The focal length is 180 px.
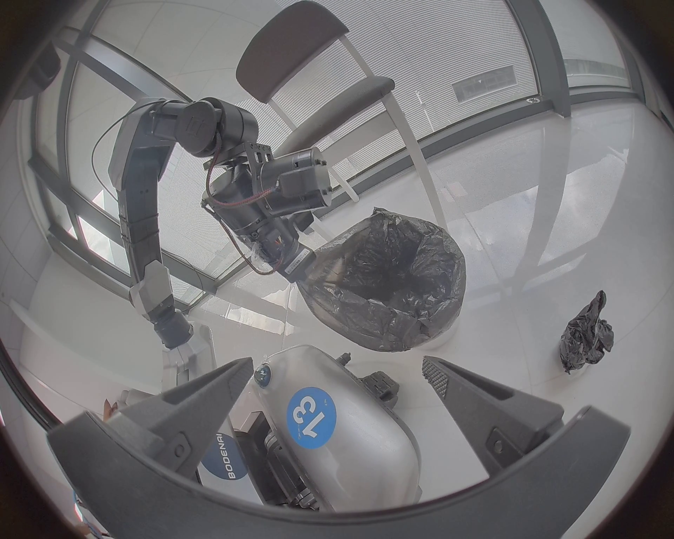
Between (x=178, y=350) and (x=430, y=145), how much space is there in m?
1.127

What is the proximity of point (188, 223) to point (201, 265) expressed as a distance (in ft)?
1.766

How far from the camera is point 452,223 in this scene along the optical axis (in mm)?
508

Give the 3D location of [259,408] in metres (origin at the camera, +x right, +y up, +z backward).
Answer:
(-0.161, -0.288, -0.304)

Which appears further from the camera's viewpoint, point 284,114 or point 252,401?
point 284,114

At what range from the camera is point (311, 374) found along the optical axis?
10.56 inches

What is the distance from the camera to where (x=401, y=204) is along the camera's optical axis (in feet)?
2.271

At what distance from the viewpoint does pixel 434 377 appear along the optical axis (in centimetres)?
7.7

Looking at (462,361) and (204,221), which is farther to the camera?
(204,221)

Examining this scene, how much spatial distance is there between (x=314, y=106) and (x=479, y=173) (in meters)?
0.663

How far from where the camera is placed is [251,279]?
1.227 m

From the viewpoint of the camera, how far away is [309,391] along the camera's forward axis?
246 mm

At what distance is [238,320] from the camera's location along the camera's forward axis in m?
1.073

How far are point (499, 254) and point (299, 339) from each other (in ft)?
2.365

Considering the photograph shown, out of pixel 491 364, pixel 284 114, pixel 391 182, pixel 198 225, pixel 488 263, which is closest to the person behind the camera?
pixel 491 364

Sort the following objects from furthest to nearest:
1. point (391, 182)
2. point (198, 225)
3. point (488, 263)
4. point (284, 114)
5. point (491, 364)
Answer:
point (198, 225)
point (391, 182)
point (284, 114)
point (488, 263)
point (491, 364)

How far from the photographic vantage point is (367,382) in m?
0.314

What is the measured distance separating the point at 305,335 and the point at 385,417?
519 mm

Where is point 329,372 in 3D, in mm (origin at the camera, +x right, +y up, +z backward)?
(-13, -162, -267)

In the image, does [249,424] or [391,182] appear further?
[391,182]

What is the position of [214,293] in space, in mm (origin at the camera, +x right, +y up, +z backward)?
(-1266, -231, -1644)

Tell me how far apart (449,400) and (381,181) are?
0.929 meters

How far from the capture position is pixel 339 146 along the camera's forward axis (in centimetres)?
33.4
